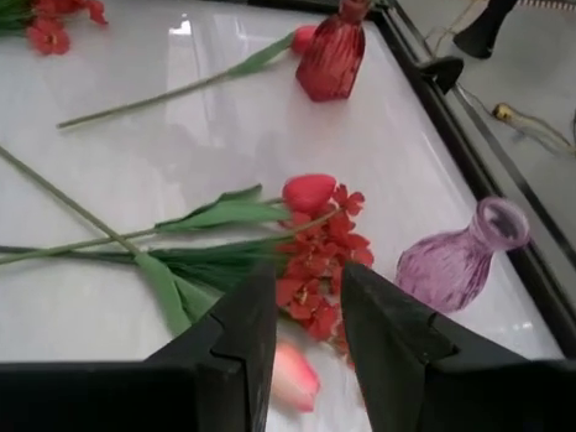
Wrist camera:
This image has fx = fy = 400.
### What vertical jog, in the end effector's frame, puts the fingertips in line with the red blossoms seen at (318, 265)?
Down: 3.3 inches

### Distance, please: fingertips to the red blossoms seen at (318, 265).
About 7.2 inches

